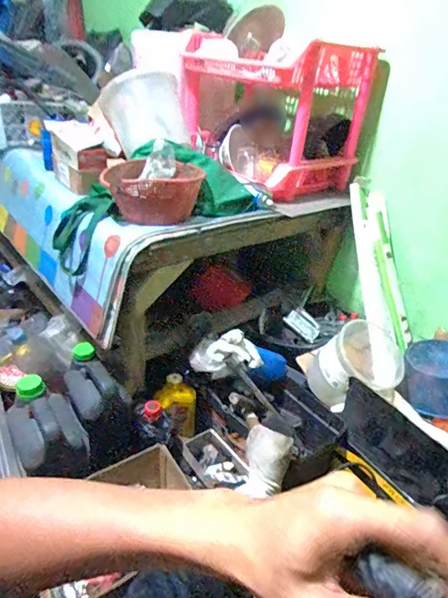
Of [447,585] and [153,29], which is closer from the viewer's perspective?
[447,585]

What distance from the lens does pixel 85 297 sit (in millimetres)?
888

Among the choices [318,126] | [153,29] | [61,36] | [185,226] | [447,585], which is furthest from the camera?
[61,36]

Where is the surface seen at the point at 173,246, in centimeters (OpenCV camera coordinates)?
(-10.3, -10.7, 83.0)

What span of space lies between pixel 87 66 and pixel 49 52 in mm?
257

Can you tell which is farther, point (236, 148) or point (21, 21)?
point (21, 21)

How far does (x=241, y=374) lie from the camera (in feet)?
3.056

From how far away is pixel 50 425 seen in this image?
746mm

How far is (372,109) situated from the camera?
104.4 centimetres

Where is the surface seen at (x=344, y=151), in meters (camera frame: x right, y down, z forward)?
(0.318, -0.390, 1.077)

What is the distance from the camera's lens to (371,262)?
106.8cm

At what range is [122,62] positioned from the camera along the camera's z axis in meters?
1.161

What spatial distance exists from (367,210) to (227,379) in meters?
0.567

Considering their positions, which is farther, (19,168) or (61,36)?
(61,36)

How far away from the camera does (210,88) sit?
1122 mm

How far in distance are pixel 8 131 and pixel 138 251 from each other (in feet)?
2.675

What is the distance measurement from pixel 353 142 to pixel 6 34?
1404 mm

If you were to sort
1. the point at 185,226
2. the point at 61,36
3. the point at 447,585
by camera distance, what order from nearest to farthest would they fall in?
the point at 447,585 < the point at 185,226 < the point at 61,36

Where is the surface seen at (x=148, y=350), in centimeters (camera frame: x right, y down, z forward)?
(-17.5, 12.0, 94.6)

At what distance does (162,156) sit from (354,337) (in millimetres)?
699

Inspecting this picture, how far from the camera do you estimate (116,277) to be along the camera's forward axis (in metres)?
0.796

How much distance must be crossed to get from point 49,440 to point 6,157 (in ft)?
2.764

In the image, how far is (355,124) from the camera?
3.437 ft
